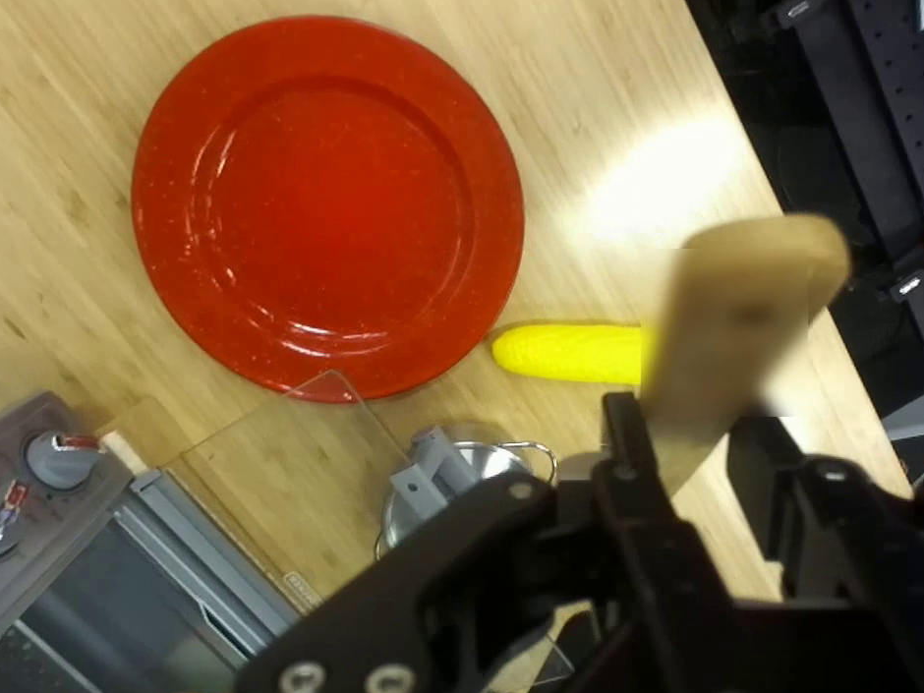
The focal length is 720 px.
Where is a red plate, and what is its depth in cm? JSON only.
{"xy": [327, 190], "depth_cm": 50.5}
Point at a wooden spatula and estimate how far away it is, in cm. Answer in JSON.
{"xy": [760, 273], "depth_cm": 12.2}
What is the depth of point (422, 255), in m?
0.527
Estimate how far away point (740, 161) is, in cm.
53.9
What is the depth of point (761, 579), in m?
0.662
